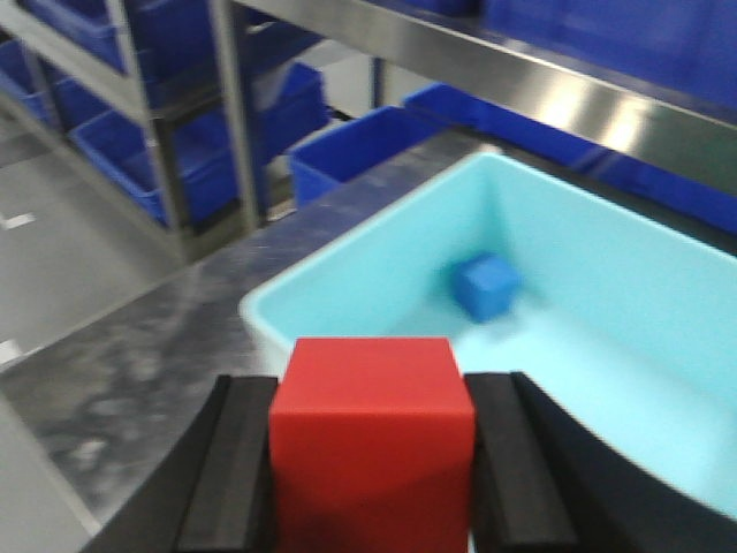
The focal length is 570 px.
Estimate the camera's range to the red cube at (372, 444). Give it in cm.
9.2 centimetres
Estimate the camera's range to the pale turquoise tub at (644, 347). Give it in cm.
40.7 centimetres
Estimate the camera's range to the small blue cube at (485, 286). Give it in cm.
41.6 centimetres
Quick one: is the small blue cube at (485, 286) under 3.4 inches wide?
yes
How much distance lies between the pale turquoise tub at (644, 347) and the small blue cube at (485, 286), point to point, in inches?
4.7 inches
